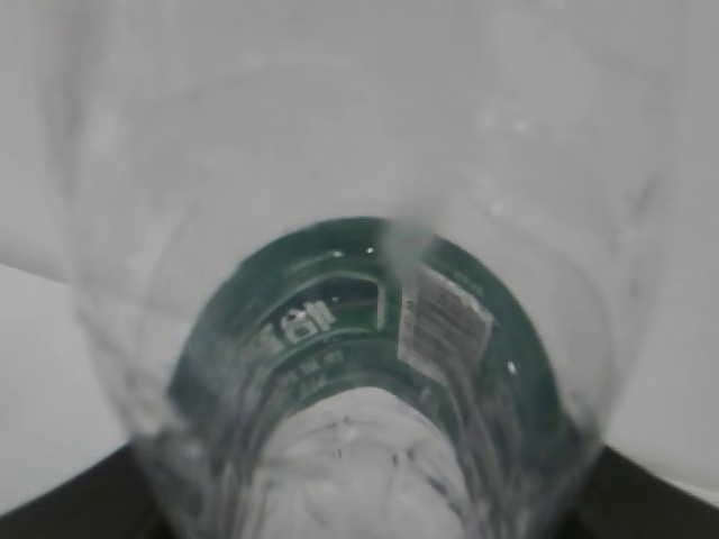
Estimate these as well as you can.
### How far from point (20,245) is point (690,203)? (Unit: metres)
0.521

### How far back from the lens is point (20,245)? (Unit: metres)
0.474

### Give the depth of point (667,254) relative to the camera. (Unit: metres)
0.385

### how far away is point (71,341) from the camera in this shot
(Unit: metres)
0.380

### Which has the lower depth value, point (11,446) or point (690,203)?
point (11,446)

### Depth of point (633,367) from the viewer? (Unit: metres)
0.415

